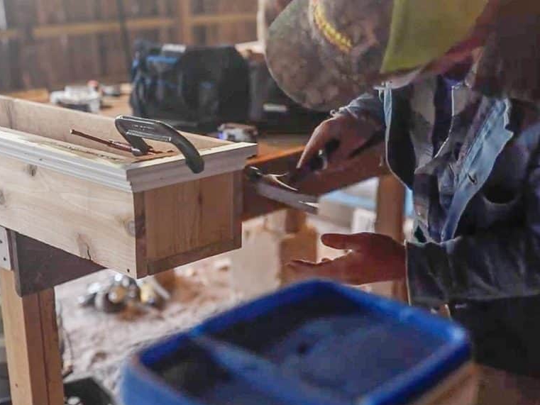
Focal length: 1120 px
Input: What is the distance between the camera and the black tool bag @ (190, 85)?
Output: 3.43m
